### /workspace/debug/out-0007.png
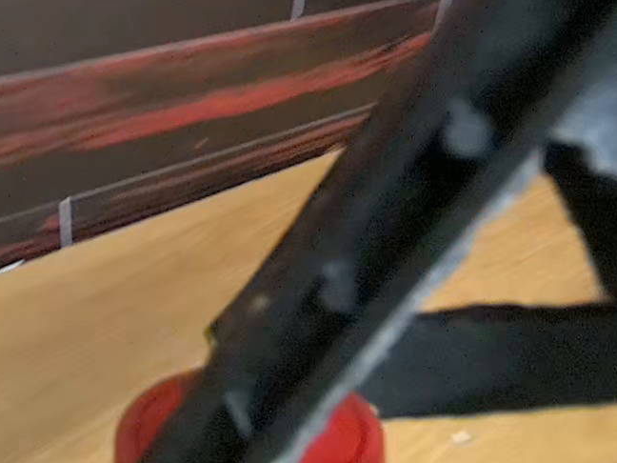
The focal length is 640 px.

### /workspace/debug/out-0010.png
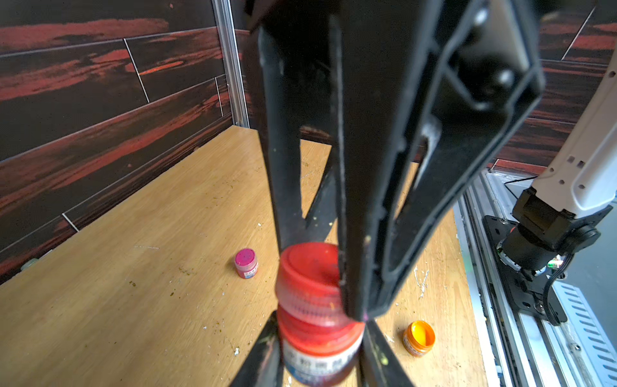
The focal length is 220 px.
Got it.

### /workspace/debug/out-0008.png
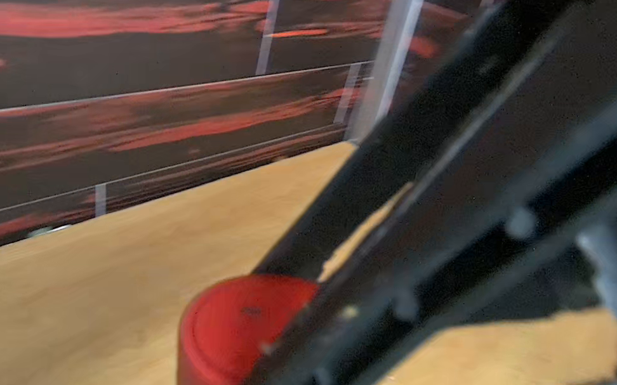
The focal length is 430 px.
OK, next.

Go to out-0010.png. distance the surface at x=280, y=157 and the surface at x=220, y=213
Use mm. 416
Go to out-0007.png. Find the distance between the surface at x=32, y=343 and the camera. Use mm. 422
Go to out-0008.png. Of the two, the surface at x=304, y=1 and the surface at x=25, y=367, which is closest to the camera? surface at x=25, y=367
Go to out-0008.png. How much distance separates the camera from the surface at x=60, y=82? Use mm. 392
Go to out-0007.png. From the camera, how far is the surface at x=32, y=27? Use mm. 403
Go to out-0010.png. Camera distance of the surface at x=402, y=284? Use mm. 65
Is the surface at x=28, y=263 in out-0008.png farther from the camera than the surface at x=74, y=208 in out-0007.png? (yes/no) No.
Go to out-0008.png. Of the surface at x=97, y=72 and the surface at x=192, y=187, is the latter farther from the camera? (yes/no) Yes.
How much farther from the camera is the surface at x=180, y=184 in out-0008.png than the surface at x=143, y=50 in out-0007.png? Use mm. 114
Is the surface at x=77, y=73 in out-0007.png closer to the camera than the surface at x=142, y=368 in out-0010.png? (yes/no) No.
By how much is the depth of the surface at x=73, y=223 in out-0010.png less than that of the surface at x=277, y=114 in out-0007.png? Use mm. 215
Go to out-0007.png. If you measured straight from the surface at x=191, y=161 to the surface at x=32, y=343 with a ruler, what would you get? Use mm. 212
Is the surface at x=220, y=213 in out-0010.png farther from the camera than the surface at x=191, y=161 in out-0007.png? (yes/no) No.
